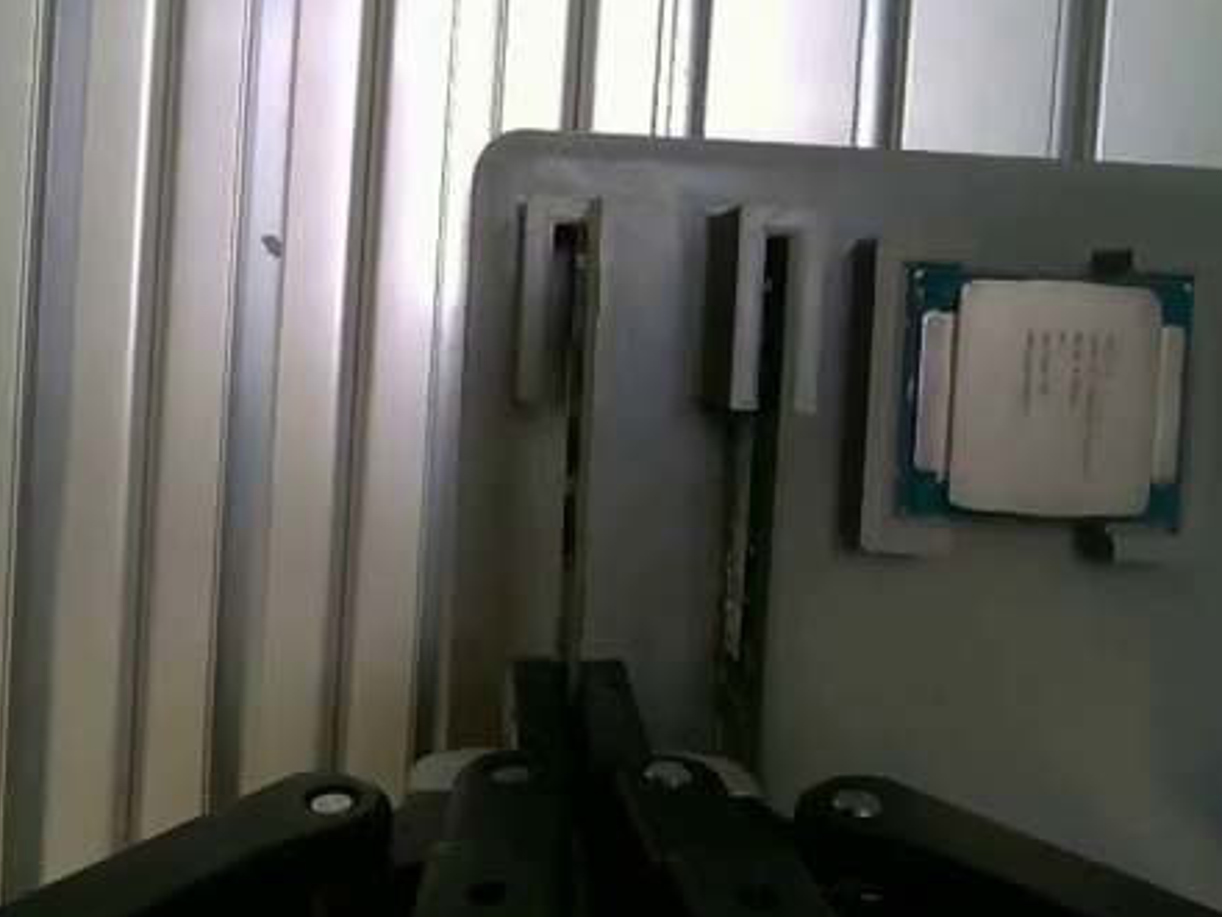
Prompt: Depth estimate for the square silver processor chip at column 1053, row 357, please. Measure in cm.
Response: 19.6 centimetres

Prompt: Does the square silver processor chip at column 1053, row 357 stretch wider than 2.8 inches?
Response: No

